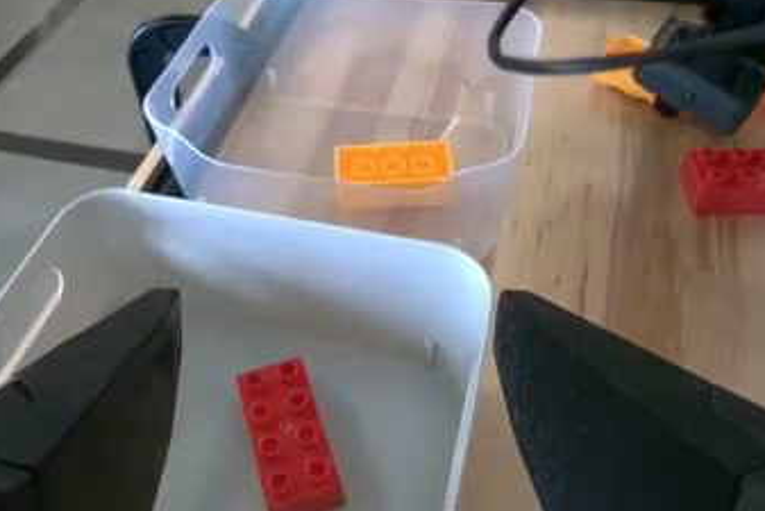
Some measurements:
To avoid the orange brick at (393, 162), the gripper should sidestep left.
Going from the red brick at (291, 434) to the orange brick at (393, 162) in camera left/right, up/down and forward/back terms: 57mm right, 118mm up and 101mm forward.
